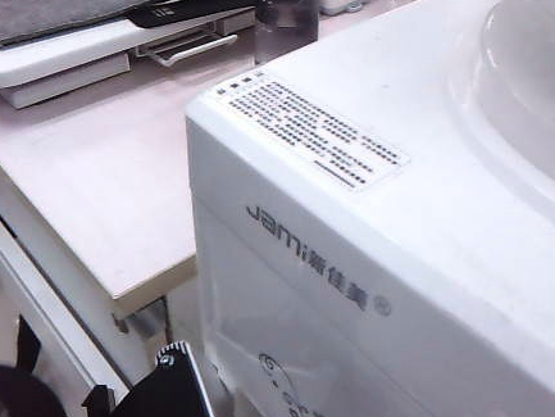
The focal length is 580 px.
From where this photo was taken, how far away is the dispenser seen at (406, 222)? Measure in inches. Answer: 7
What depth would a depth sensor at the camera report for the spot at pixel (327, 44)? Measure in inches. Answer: 10
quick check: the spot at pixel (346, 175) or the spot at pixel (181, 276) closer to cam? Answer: spot at pixel (346, 175)
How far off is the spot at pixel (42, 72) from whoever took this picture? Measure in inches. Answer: 22
